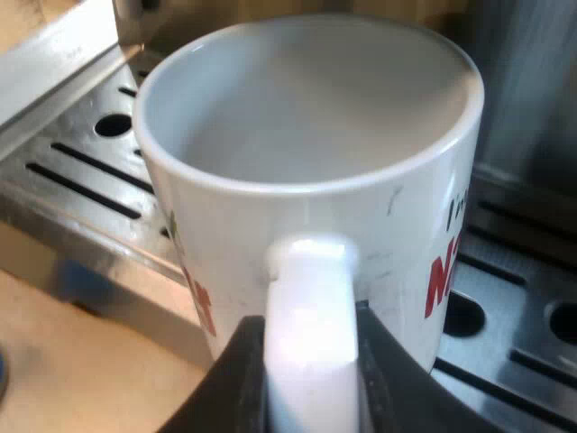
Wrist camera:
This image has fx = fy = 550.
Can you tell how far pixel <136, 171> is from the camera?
Approx. 25 cm.
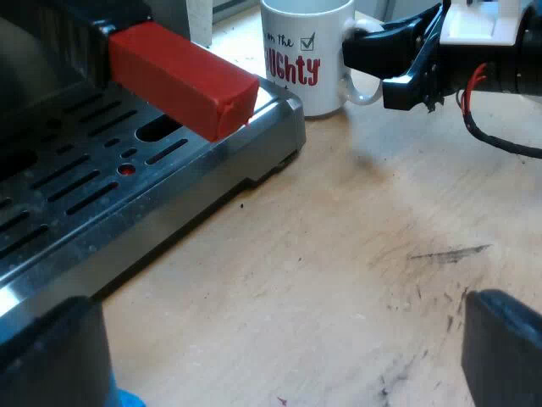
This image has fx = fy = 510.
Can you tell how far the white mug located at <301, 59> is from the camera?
Approx. 44 cm.
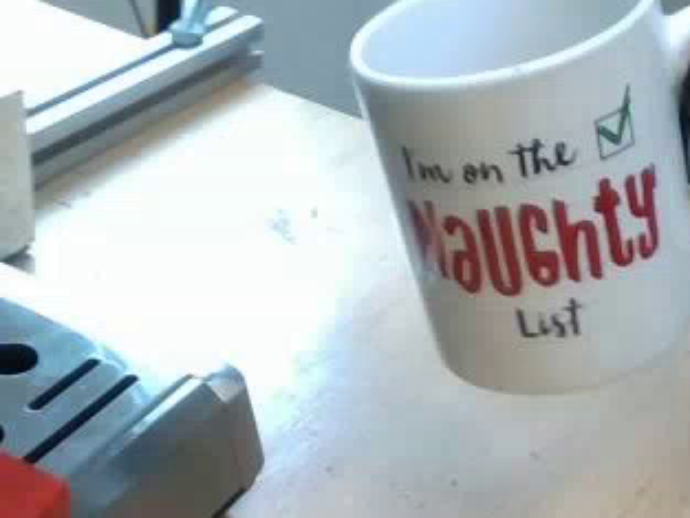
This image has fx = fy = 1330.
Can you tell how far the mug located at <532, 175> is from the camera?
Approx. 33 cm.
